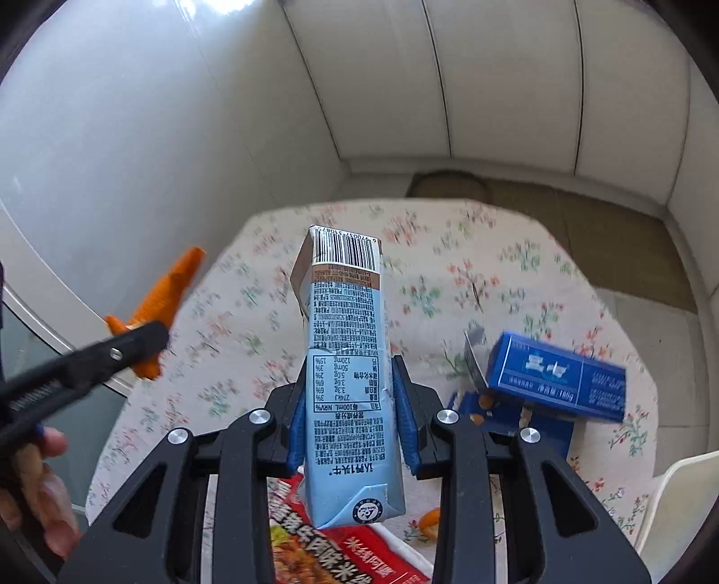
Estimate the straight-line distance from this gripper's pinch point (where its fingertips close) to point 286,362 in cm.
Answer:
14.7

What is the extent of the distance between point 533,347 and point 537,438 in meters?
0.11

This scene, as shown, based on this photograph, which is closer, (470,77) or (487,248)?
(487,248)

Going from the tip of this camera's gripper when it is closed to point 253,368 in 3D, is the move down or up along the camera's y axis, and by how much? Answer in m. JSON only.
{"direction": "down", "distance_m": 0.036}

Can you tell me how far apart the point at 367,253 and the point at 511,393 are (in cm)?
12.0

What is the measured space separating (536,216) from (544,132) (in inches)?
9.81

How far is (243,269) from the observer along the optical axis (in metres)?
0.36

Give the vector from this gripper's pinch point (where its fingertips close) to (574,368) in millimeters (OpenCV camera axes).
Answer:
(140, 9, 3)

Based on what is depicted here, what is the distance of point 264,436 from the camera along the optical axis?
0.07 meters

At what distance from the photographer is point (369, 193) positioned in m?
0.88

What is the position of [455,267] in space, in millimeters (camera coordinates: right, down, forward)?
(102, -30, 264)

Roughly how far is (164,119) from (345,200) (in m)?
0.64

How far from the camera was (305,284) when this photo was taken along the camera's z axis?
0.385 feet

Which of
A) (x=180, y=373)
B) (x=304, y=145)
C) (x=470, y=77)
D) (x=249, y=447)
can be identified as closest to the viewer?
(x=249, y=447)

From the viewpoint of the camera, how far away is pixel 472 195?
73.0 cm

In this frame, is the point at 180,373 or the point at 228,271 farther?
the point at 228,271

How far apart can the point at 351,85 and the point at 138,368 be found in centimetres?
86.6

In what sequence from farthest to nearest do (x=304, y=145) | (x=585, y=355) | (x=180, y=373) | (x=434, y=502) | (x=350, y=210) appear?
(x=304, y=145), (x=350, y=210), (x=180, y=373), (x=585, y=355), (x=434, y=502)

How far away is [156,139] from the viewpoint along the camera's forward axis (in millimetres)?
361

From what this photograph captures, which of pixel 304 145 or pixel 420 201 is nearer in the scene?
pixel 420 201

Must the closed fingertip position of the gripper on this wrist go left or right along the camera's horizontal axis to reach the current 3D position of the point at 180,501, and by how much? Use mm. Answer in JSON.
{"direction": "left", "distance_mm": 42}

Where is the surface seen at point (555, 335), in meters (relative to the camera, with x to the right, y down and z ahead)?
(0.178, 0.034, 0.198)

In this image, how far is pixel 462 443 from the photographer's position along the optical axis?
0.07 metres

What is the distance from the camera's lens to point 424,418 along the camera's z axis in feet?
0.26

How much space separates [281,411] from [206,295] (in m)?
0.33

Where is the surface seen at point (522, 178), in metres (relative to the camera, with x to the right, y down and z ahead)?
(0.526, -0.372, 0.691)

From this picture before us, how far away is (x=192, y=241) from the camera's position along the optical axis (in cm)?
50.3
